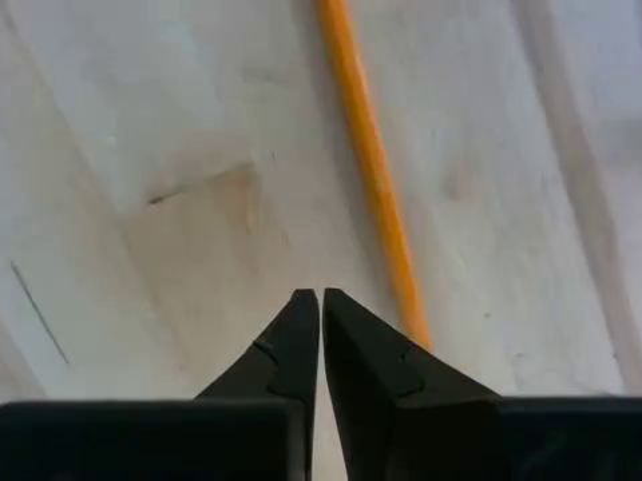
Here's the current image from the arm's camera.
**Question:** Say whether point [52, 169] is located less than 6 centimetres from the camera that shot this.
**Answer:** No

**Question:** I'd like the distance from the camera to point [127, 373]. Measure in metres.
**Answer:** 0.132

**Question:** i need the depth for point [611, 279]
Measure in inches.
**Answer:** 6.0

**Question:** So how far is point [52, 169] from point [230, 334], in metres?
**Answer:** 0.071

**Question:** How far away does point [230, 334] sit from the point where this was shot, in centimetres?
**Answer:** 13.5

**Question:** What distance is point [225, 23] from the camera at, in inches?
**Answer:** 4.7

